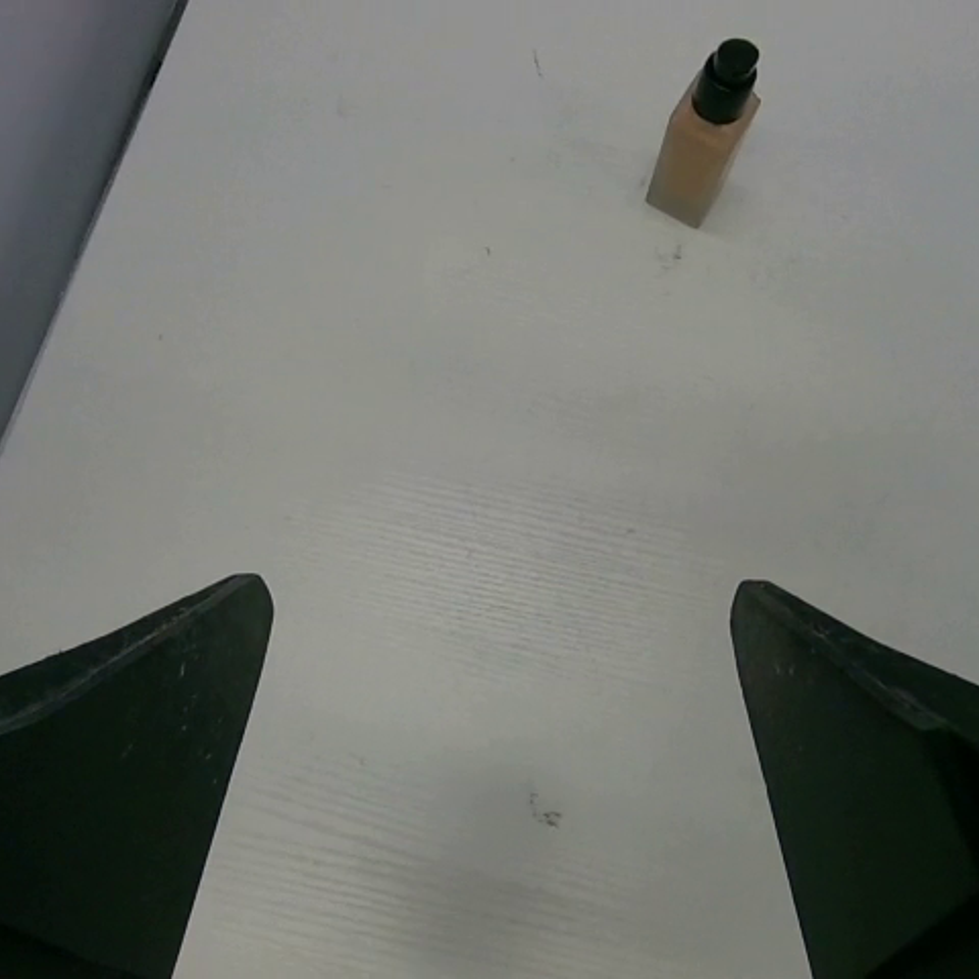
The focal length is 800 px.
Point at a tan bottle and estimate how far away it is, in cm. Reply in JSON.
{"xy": [712, 117], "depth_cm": 33.7}
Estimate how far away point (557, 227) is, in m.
0.402
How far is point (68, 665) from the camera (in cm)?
9.7
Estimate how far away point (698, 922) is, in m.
0.330
